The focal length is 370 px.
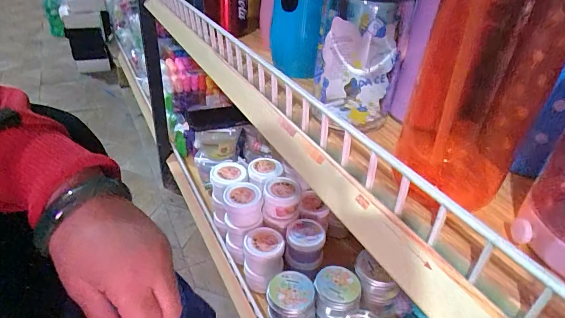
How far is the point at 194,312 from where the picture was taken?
15.89 inches

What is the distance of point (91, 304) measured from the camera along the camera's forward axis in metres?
0.26

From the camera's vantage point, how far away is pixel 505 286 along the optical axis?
0.657 ft

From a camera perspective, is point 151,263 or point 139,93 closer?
point 151,263

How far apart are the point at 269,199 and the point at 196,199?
0.853 ft

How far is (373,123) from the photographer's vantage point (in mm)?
339

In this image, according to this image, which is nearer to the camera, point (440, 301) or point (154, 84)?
point (440, 301)

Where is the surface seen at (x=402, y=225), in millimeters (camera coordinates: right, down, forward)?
(79, 44, 242)

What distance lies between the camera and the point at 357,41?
0.33 m

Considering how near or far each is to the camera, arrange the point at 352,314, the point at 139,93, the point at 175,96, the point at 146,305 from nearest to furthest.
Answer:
the point at 146,305 → the point at 352,314 → the point at 175,96 → the point at 139,93

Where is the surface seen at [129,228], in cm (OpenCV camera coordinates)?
(-11.2, 5.1, 27.0)

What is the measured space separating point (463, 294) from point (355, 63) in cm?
22.1

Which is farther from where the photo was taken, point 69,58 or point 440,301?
point 69,58

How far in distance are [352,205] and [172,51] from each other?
1.00 m

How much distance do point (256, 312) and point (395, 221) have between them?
43.0 cm

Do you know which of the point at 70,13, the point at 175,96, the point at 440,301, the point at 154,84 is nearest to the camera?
the point at 440,301

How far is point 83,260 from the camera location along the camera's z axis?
0.25 meters

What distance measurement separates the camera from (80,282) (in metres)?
0.25

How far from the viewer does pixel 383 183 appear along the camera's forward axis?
272 mm

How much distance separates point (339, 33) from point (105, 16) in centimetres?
170.9

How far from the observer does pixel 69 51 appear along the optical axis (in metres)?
1.74

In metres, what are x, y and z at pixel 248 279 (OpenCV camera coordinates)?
(-0.057, 0.203, 0.625)

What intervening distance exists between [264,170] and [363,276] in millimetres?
262
